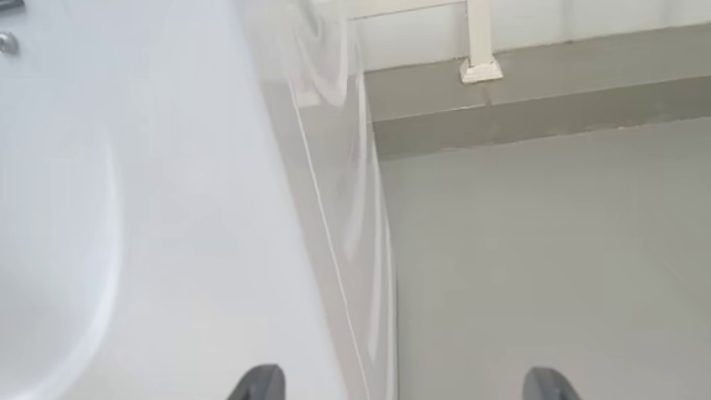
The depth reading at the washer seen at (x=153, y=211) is 26.4 cm.
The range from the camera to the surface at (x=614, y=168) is 88.9 cm.
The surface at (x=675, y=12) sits 107.6 cm from the camera.
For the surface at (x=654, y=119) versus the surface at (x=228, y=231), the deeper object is the surface at (x=654, y=119).
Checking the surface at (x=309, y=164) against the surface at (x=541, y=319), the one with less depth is the surface at (x=309, y=164).
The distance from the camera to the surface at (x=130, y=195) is 26.2 cm.
